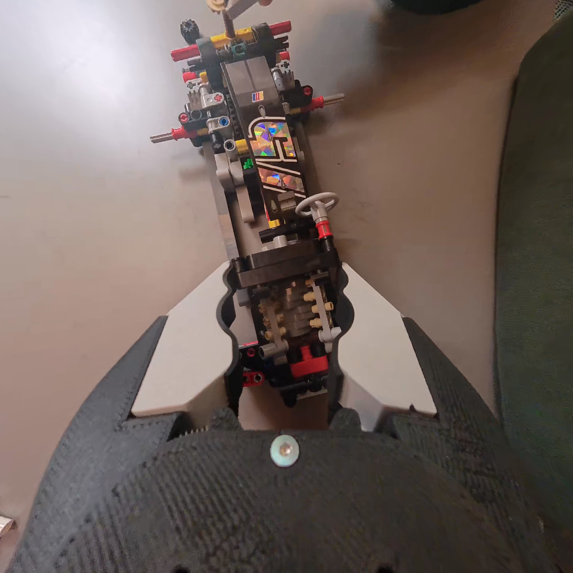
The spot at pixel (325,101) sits 168 mm from the camera.
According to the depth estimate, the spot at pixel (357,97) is 184 mm from the camera.
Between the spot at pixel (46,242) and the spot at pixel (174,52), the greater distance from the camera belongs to the spot at pixel (46,242).
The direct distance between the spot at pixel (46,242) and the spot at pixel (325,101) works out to 222 mm.
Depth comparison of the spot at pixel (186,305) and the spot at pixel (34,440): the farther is the spot at pixel (34,440).
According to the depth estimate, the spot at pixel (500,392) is 166 mm from the camera.
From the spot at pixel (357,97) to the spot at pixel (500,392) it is 238 mm.
